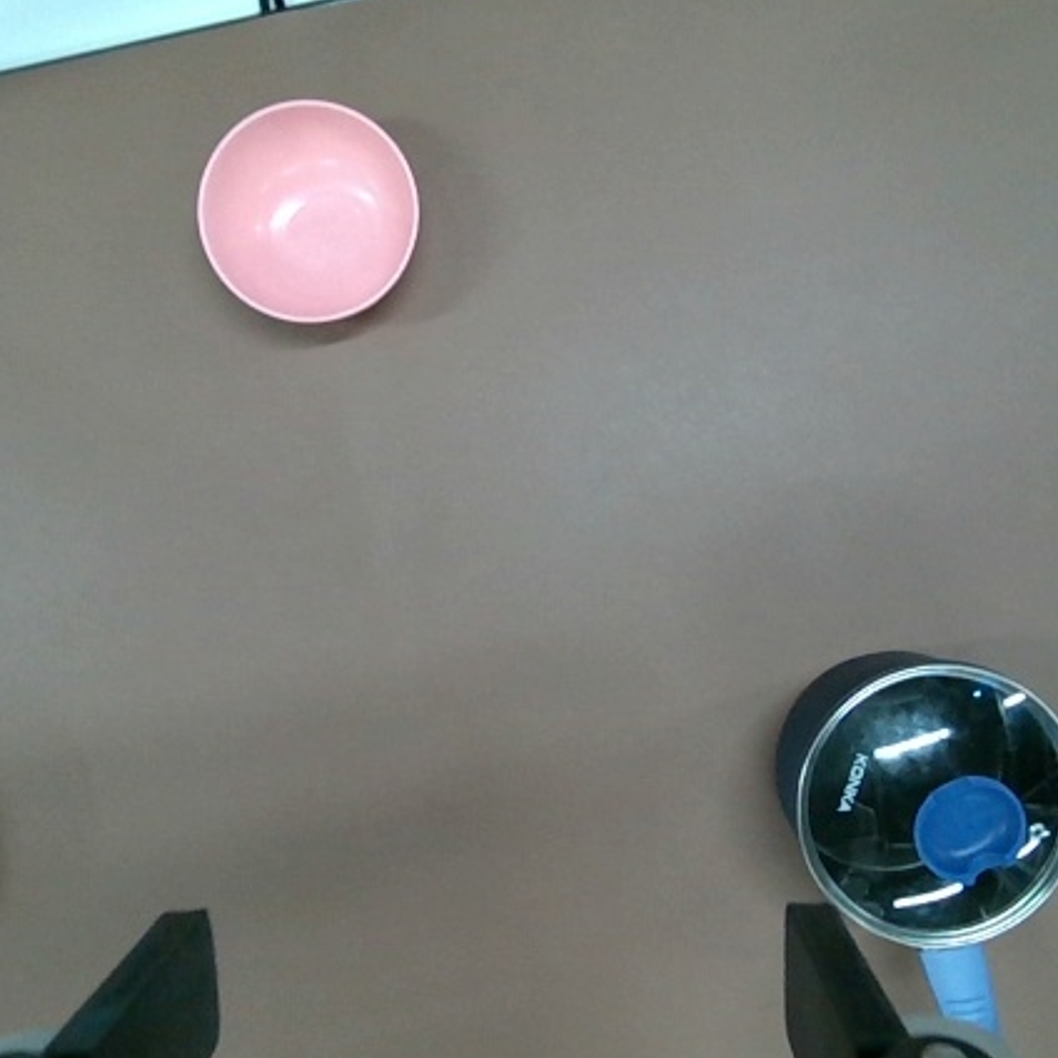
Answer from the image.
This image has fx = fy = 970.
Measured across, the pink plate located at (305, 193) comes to 13.7 cm.
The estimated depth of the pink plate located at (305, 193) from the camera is 63.3 cm.
